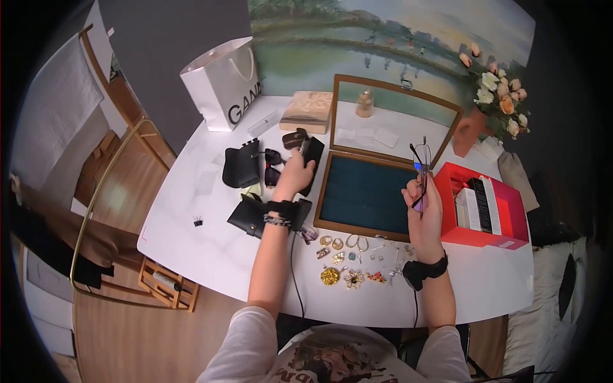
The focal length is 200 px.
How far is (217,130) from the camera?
28.32 inches

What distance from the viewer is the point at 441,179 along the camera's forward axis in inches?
19.92

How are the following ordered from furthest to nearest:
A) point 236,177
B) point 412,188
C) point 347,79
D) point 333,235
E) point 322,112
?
1. point 322,112
2. point 236,177
3. point 333,235
4. point 347,79
5. point 412,188

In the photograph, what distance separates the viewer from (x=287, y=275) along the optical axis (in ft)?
1.324

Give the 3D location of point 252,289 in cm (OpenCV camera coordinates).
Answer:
(-11.6, 18.4, 36.7)

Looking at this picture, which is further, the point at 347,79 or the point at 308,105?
the point at 308,105

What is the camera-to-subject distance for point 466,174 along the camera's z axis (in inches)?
19.32

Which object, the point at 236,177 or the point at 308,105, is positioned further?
the point at 308,105

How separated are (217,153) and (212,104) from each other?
0.194 m

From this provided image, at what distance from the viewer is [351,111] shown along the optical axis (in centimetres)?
76.9

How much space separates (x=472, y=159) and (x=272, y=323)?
0.913 meters

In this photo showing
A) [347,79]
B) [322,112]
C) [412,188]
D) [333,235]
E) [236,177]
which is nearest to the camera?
[412,188]

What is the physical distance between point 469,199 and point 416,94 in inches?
12.75

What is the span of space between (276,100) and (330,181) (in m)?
0.528

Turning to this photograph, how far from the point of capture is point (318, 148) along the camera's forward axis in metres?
0.519

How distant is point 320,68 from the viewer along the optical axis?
67.5 cm

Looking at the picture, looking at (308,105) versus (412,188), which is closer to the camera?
(412,188)

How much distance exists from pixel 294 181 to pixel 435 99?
15.96 inches

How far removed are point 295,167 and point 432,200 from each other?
10.98 inches

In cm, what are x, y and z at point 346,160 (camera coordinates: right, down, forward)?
(11.7, -12.3, 58.7)

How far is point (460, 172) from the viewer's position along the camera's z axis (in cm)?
48.7

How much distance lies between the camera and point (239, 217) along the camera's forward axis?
0.509 metres

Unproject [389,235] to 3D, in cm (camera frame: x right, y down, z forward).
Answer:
(21.4, 9.2, 48.0)
